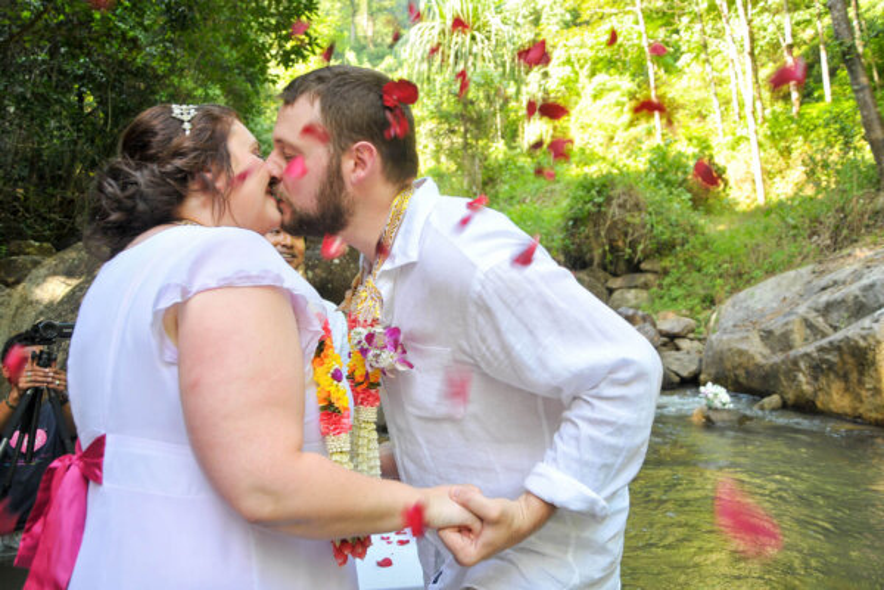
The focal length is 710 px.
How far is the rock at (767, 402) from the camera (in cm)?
826.6
